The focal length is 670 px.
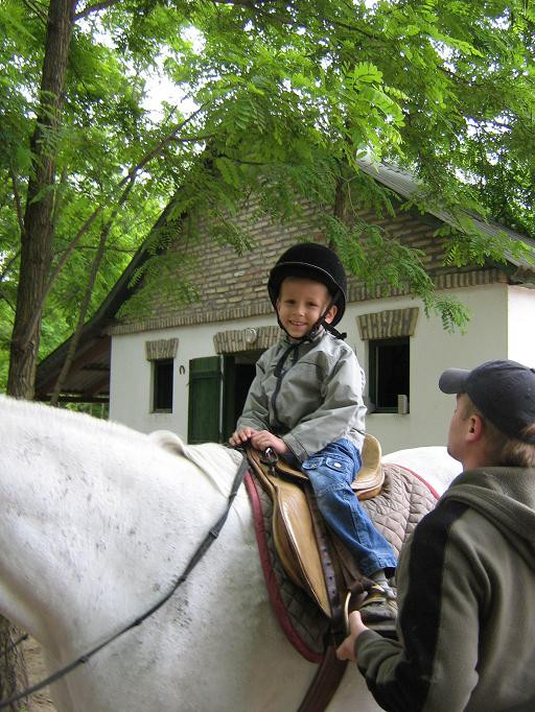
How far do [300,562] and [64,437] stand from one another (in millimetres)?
743

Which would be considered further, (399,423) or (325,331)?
(399,423)

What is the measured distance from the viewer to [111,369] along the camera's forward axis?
40.7ft

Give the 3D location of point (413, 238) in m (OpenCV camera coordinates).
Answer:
(1.83, -1.47, 8.37)

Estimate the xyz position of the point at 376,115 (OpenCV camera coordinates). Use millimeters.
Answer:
(484, -1067, 2961)

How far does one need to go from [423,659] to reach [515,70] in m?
4.50

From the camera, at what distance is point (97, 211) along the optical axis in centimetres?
338

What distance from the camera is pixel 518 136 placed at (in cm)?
527

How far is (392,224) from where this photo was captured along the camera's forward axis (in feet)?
28.5

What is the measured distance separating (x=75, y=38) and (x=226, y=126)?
183 cm

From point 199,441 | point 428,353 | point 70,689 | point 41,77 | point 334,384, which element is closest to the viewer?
point 70,689

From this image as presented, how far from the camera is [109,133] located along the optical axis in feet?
13.1

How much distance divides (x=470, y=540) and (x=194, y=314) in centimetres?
980

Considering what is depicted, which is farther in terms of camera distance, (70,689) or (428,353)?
(428,353)

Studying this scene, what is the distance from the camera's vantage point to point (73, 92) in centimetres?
417

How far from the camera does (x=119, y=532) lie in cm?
180

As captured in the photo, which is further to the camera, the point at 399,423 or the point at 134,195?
the point at 399,423

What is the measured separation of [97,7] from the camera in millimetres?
3926

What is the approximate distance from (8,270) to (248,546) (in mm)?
4203

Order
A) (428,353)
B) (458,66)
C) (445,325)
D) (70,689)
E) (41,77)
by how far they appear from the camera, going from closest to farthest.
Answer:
(70,689)
(41,77)
(458,66)
(445,325)
(428,353)

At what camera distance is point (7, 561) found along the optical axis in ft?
5.56

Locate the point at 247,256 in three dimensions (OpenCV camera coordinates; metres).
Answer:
(-0.31, -1.54, 10.31)

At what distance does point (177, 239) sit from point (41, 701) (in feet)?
11.4
